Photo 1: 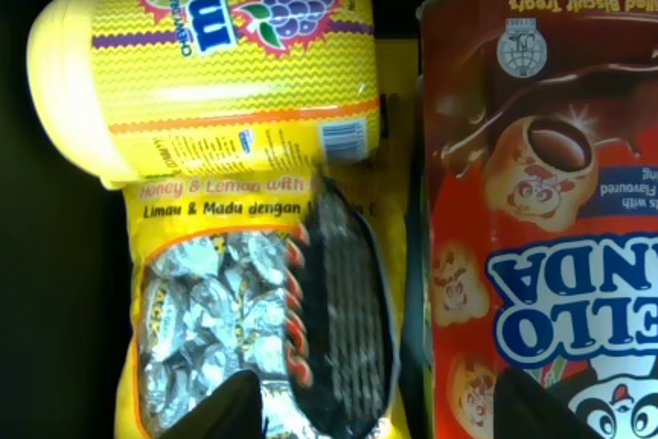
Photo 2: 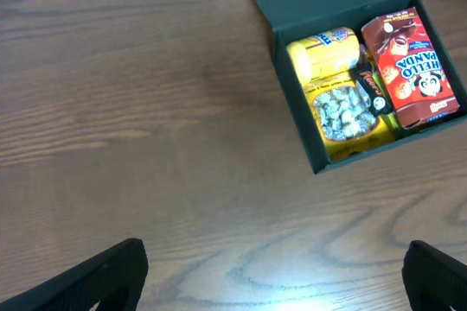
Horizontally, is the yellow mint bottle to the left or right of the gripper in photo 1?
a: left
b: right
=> a
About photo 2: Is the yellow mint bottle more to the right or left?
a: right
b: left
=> a
